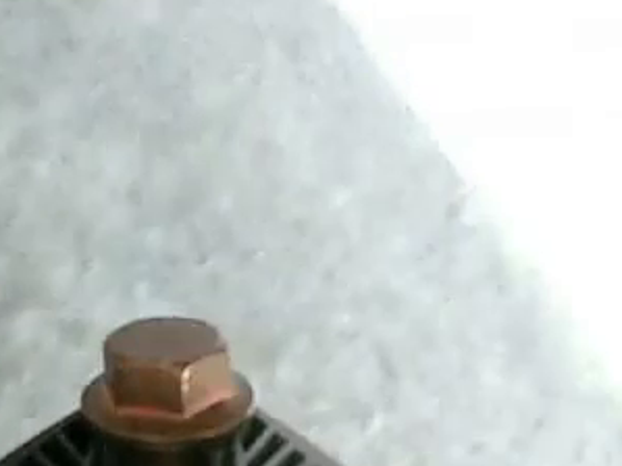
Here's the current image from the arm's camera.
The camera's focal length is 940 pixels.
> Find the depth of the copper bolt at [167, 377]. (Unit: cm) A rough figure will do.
It's roughly 12 cm from the lens.
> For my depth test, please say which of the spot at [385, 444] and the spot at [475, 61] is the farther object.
It would be the spot at [475, 61].
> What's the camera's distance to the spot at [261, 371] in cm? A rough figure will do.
Looks like 29 cm.
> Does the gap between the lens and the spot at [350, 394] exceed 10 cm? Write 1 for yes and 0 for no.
1
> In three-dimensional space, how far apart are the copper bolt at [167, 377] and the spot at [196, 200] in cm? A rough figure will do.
I'd say 19 cm.
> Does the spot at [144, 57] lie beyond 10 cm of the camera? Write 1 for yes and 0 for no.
1
